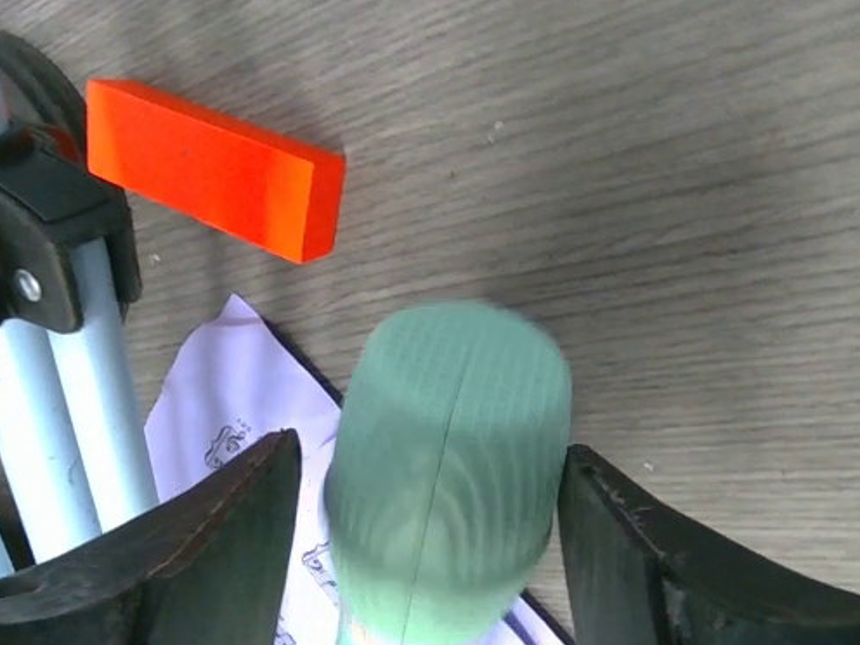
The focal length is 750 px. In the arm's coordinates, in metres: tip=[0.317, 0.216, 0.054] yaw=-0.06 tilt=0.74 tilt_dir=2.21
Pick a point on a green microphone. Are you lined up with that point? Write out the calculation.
Green microphone: at (446, 458)
Going straight down, the gripper lands at: (424, 457)
Offset right in the picture ≈ 0.015 m
Offset up in the picture ≈ 0.011 m
Picture right, in the arm's axes = (cos(yaw), sin(yaw)) = (cos(-0.06), sin(-0.06)) = (0.998, -0.060)
Picture up, in the arm's axes = (-sin(yaw), cos(yaw)) = (0.060, 0.998)
Move = offset right × picture right + offset up × picture up = 0.015 × (0.998, -0.060) + 0.011 × (0.060, 0.998) = (0.016, 0.010) m
Target = tip + move = (0.317, 0.216) + (0.016, 0.010) = (0.333, 0.226) m
Distance to move = √(0.016² + 0.010²) = 0.019 m
Lined up (within 0.02 m)? 0.019 < 0.02, so yes
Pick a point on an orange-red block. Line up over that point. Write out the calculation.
Orange-red block: at (215, 167)
Going straight down, the gripper lands at: (424, 457)
Offset right in the picture ≈ -0.072 m
Offset up in the picture ≈ 0.053 m
Picture right, in the arm's axes = (cos(yaw), sin(yaw)) = (cos(-0.06), sin(-0.06)) = (0.998, -0.060)
Picture up, in the arm's axes = (-sin(yaw), cos(yaw)) = (0.060, 0.998)
Move = offset right × picture right + offset up × picture up = -0.072 × (0.998, -0.060) + 0.053 × (0.060, 0.998) = (-0.069, 0.057) m
Target = tip + move = (0.317, 0.216) + (-0.069, 0.057) = (0.248, 0.273) m
Distance to move = √((-0.069)² + 0.057²) = 0.089 m
Lined up to begin with (within 0.02 m)? 0.089 ≥ 0.02, so no
